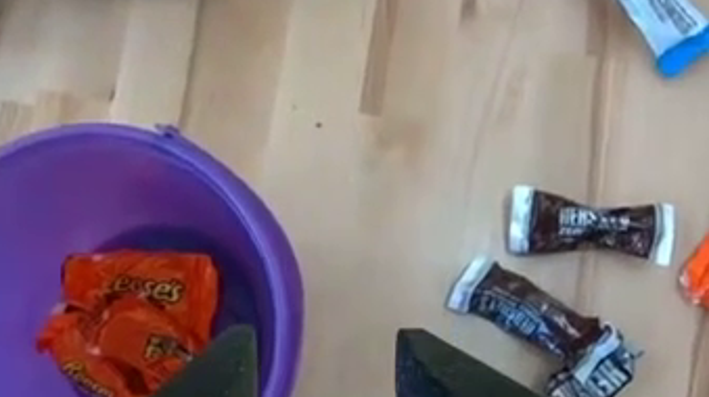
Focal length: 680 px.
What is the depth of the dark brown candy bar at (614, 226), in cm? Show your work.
Real size ≈ 7.5 cm
Edges: (508, 219), (675, 231)
Size in pixels = √((675 − 508)² + (231 − 219)²) = 167 px
Depth = focal length × real size / size in pixels = 680 × 7.5 / 167 = 30.5 cm
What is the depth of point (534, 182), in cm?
33.9
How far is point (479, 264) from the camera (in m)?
0.332
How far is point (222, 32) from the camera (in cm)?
36.6
